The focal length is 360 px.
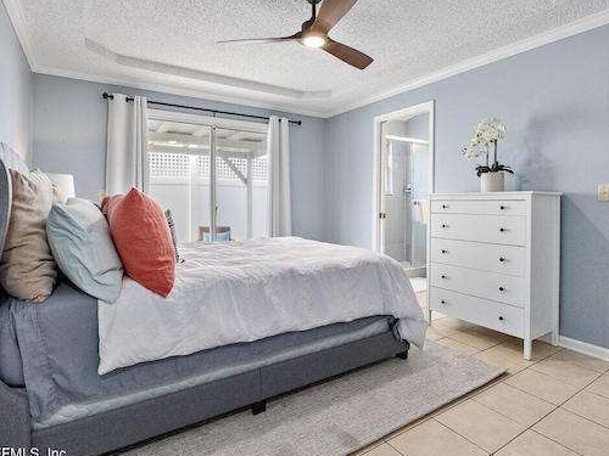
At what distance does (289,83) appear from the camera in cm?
423

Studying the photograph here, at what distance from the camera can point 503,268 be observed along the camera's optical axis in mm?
2610

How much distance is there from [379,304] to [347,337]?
0.28m

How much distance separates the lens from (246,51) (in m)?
3.31

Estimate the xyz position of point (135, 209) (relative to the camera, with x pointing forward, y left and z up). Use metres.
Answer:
(1.61, 0.73, 0.08)

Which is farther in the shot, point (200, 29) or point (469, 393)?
point (200, 29)

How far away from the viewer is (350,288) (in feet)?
7.05

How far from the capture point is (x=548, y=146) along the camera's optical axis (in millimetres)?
2764

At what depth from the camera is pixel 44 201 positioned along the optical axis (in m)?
1.56

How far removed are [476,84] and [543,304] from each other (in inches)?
80.8

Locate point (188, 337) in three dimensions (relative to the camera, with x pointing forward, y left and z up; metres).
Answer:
(1.61, 0.50, -0.47)

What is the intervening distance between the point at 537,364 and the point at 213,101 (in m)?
4.29

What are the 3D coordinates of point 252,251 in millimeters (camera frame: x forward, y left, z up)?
(2655, 372, -165)

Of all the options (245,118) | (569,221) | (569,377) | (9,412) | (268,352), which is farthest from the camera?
(245,118)

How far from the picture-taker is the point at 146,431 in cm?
158

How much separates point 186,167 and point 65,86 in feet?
4.76

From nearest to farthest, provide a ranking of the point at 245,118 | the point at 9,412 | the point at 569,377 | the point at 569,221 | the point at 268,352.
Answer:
the point at 9,412, the point at 268,352, the point at 569,377, the point at 569,221, the point at 245,118

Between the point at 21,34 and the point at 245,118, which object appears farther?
the point at 245,118

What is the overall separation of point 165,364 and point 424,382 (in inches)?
58.1

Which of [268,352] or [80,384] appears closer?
[80,384]

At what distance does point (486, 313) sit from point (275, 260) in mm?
1723

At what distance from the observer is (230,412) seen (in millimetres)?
1905

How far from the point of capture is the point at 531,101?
9.42 feet
